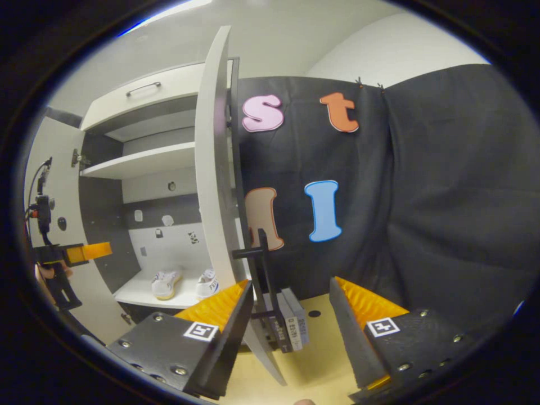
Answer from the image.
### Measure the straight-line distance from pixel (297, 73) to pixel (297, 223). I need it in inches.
123.9 inches

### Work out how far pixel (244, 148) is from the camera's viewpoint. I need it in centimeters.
71.8 centimeters

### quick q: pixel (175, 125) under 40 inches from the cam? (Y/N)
Y

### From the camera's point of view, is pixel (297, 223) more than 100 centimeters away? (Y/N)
N

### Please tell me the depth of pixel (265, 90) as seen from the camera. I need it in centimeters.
78.5 centimeters

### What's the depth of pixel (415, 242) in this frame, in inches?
22.3 inches

